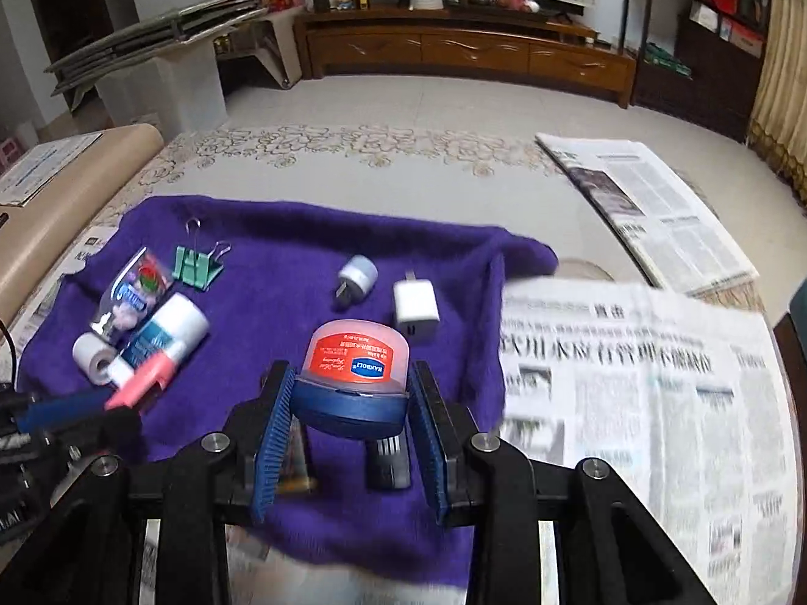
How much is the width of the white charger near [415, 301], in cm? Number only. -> 2.5
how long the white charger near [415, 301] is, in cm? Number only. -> 3.8
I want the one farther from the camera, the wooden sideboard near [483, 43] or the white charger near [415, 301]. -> wooden sideboard
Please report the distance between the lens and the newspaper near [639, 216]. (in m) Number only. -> 0.286
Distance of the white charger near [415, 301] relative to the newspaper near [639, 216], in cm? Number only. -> 26.6
